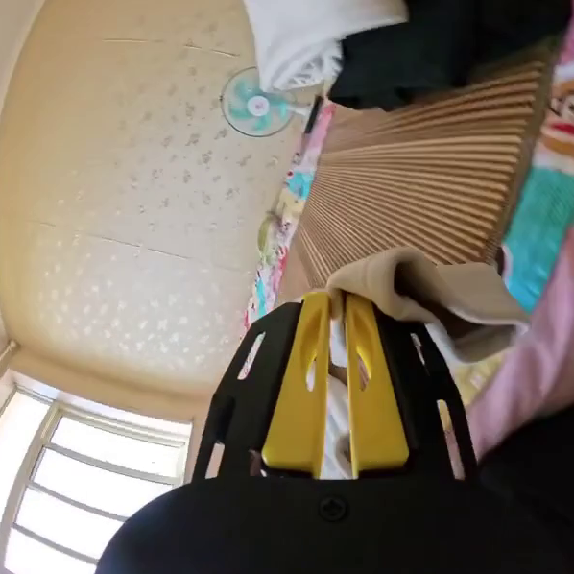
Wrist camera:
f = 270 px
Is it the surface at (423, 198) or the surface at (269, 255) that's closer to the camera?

surface at (423, 198)

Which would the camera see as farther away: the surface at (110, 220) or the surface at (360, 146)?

surface at (110, 220)

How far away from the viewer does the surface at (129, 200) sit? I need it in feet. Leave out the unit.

5.8

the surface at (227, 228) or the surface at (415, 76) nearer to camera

surface at (415, 76)

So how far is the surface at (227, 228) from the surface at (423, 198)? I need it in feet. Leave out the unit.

5.8

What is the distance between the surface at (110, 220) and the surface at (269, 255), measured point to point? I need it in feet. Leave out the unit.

4.2

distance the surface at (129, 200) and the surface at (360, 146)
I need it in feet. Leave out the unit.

5.8

